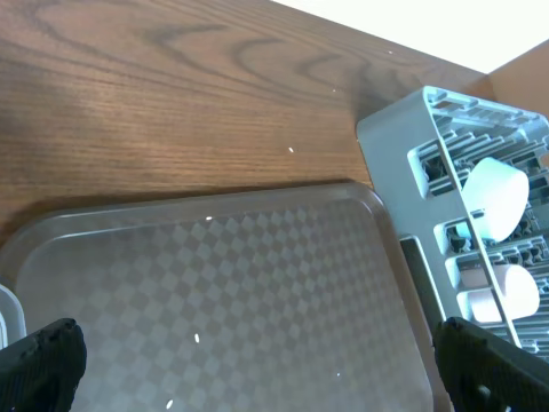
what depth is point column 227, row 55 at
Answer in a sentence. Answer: Along the camera's viewing axis, point column 227, row 55 is 41.5 centimetres out.
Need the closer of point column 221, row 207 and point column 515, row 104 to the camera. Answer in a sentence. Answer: Of point column 221, row 207 and point column 515, row 104, the lower depth value goes to point column 221, row 207.
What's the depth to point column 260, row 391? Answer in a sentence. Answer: The distance between the lens and point column 260, row 391 is 30.4 centimetres.
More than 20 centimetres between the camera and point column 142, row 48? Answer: Yes
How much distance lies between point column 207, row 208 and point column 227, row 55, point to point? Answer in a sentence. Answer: Taking depth into account, point column 207, row 208 and point column 227, row 55 are 19.2 centimetres apart.
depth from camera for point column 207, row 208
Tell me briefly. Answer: The depth at point column 207, row 208 is 32.9 centimetres.
